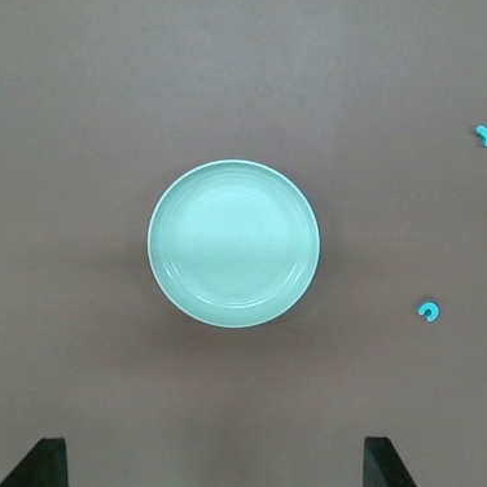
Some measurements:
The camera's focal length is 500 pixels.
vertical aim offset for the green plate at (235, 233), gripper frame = 5.3 centimetres up.
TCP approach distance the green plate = 43.6 centimetres.
